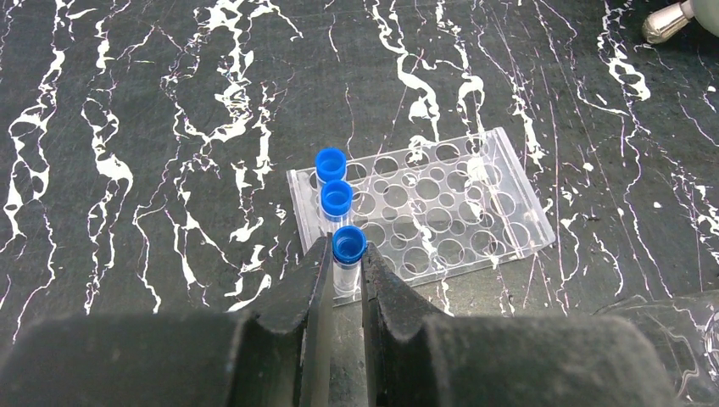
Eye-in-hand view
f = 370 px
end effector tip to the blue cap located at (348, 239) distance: 0.5 in
